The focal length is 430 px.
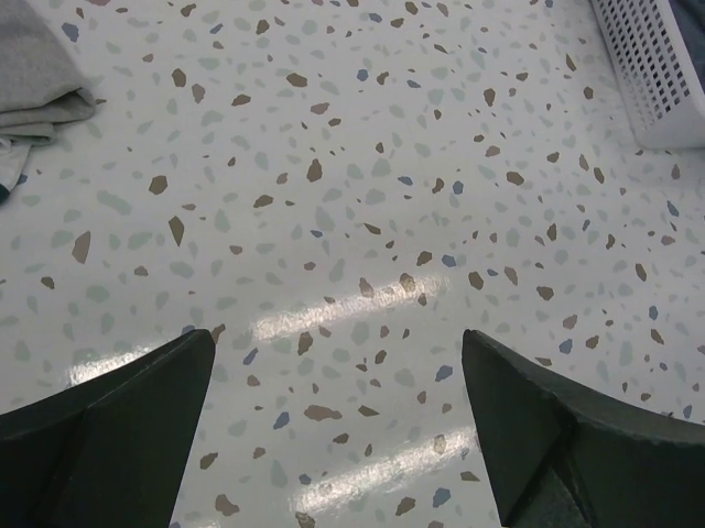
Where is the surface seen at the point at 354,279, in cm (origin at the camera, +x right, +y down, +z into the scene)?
(-0.5, 1.1, 39.3)

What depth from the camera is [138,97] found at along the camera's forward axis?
0.392 meters

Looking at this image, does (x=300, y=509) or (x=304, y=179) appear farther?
(x=304, y=179)

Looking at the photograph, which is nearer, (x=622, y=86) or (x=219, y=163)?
(x=219, y=163)

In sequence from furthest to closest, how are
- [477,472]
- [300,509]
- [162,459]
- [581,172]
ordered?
[581,172] > [477,472] > [300,509] > [162,459]

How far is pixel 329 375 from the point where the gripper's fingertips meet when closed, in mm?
229

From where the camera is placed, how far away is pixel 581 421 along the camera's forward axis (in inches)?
2.87

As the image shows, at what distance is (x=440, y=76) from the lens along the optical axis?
1.570 ft

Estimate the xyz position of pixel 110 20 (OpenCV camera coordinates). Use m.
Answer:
(-0.238, -0.236, 0.405)

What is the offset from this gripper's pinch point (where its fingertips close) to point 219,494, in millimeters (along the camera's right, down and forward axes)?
(-98, 149, 176)

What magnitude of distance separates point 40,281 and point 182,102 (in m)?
0.197

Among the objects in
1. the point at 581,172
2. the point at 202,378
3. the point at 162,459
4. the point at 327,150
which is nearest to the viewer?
the point at 162,459

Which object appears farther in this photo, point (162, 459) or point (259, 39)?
point (259, 39)

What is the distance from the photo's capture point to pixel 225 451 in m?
0.333

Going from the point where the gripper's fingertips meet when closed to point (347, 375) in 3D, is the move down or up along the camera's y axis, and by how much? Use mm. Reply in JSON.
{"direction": "down", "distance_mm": 69}

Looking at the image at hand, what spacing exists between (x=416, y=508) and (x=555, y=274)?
0.869 ft

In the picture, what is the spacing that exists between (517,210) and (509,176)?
0.130 ft

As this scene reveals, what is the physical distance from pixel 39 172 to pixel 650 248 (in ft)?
2.019

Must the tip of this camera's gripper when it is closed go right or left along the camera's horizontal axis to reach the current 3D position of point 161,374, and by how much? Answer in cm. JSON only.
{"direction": "left", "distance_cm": 4.2}

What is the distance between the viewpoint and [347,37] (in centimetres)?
46.3

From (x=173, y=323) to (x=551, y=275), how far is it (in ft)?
1.197

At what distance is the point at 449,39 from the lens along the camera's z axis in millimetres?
496

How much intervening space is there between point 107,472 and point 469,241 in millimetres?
388

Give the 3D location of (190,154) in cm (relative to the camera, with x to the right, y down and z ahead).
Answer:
(-15.4, -10.3, 38.9)

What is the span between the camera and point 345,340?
377 millimetres

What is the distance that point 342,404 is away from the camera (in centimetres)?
36.2

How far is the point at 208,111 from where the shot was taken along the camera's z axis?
40.4cm
